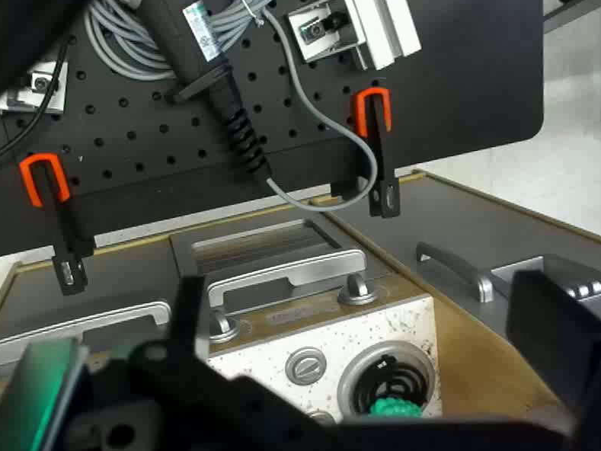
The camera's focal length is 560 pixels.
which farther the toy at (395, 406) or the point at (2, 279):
the point at (2, 279)
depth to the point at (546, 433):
97 millimeters
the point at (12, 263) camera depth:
1101 millimeters
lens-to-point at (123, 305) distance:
826 millimeters
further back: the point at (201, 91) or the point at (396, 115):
the point at (396, 115)
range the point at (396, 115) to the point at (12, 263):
924 millimeters
